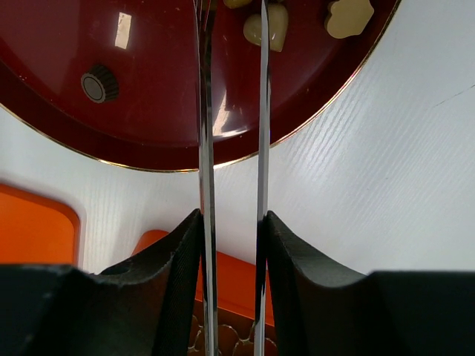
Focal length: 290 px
the red plate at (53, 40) L/R of the gripper = Left.
end effector advance needed to reach the red plate = 118 millimeters.
